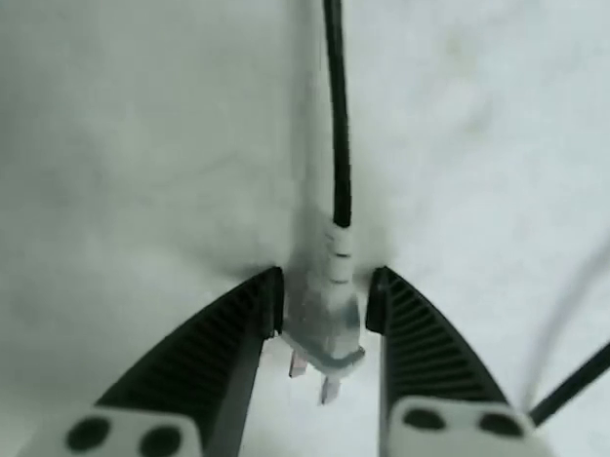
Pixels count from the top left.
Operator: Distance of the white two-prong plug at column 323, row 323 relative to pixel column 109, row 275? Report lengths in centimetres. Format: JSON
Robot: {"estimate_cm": 5.8}
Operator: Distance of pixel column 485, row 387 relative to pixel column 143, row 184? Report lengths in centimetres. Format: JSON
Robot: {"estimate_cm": 8.6}
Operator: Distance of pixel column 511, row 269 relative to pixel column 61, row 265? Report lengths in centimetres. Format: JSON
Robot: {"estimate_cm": 11.8}
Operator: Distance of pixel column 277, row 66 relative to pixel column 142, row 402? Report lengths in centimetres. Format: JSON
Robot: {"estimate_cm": 7.0}
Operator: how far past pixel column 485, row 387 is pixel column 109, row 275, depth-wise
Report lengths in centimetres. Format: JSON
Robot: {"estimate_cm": 3.7}
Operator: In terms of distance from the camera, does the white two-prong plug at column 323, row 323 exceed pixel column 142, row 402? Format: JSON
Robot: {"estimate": true}
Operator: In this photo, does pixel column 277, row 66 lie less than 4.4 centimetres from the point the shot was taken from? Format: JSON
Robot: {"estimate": false}
